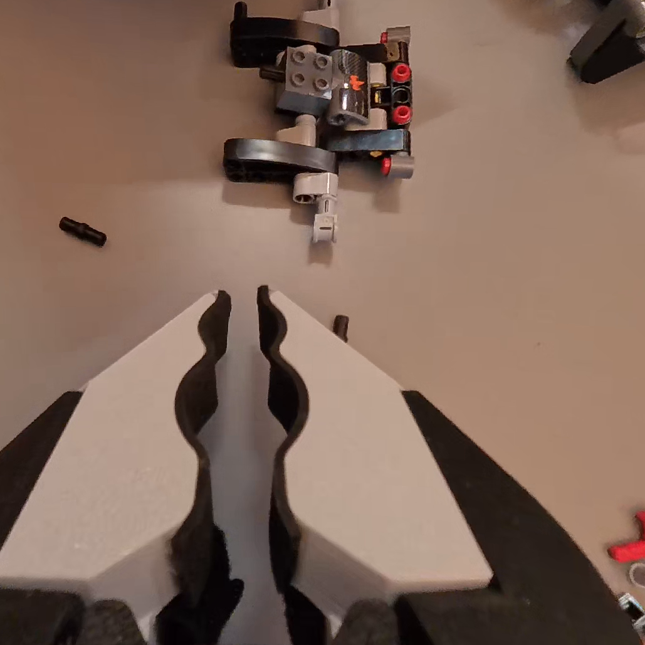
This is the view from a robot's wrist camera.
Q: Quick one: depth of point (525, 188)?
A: I'd estimate 202 mm.
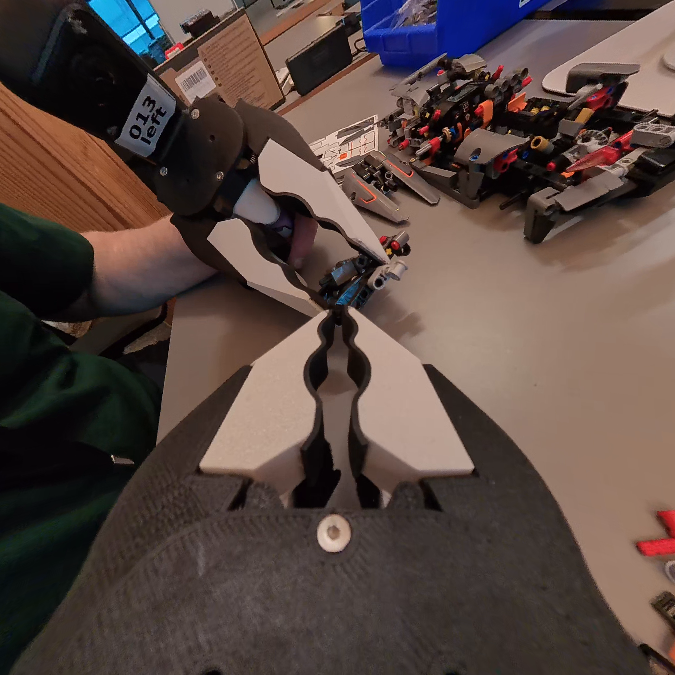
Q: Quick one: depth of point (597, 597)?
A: I'd estimate 46 mm.
